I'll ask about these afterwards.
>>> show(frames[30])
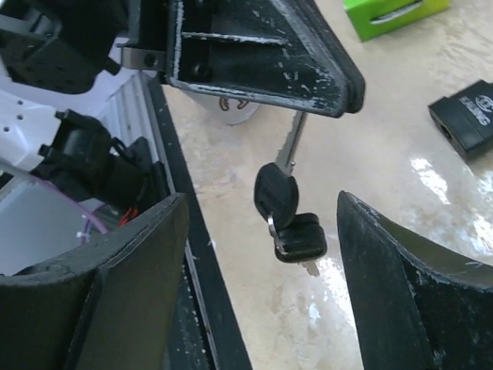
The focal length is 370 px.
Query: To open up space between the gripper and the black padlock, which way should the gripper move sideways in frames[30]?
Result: left
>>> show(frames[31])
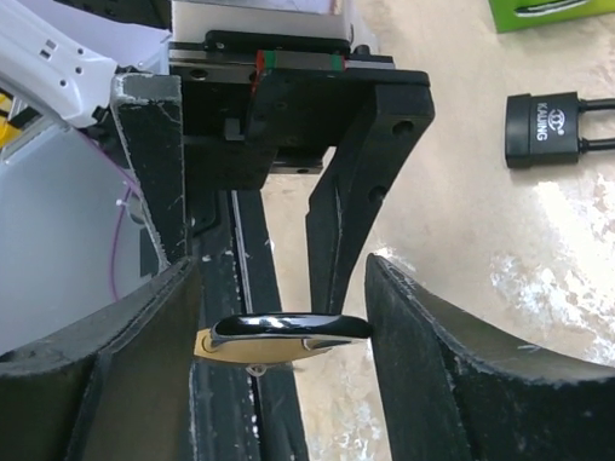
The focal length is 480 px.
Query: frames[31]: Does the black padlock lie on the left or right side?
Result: right
